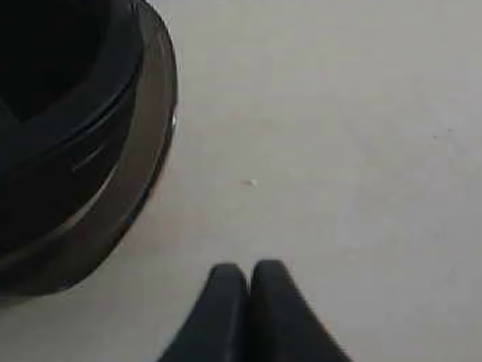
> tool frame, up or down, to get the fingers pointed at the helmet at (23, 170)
down
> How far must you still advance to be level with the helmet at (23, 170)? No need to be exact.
around 12 centimetres
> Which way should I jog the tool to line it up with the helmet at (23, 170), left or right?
left
